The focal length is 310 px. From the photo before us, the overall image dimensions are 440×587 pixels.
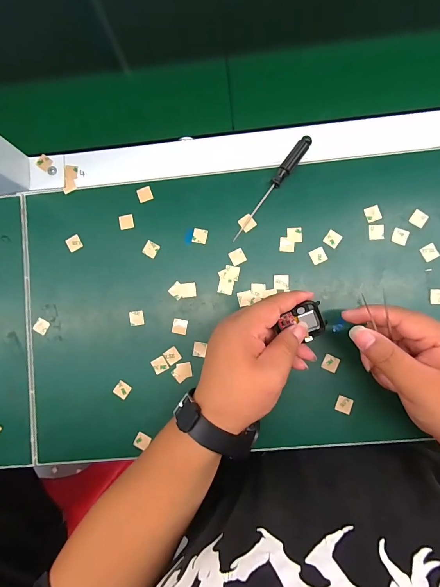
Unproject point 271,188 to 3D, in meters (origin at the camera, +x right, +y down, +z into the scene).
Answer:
(0.055, -0.113, 0.331)

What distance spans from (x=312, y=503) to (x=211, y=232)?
26.7 cm

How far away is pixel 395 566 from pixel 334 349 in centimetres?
17.1

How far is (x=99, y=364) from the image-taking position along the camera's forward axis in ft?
1.089

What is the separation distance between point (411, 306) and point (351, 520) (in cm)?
20.6

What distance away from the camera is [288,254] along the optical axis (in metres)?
0.330

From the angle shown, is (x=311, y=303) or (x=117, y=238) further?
(x=117, y=238)

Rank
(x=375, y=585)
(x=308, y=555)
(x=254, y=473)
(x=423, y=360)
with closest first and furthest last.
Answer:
1. (x=375, y=585)
2. (x=308, y=555)
3. (x=423, y=360)
4. (x=254, y=473)

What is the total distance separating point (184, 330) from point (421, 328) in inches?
8.58

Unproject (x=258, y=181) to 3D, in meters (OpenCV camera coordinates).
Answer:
(0.041, -0.120, 0.331)

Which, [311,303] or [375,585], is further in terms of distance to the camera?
[311,303]

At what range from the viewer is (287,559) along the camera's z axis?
0.677 feet

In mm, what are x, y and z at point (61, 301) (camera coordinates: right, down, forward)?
(-176, 8, 342)

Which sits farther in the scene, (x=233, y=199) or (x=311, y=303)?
(x=233, y=199)

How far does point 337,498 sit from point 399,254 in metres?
0.240

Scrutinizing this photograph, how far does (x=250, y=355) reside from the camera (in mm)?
248

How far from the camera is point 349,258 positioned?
326 millimetres

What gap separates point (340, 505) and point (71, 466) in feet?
3.785

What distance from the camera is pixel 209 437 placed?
254 mm

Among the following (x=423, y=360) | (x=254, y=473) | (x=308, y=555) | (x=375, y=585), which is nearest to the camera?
(x=375, y=585)

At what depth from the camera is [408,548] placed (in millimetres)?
206

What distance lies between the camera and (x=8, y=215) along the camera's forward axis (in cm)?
35.0

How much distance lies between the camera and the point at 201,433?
0.252 m
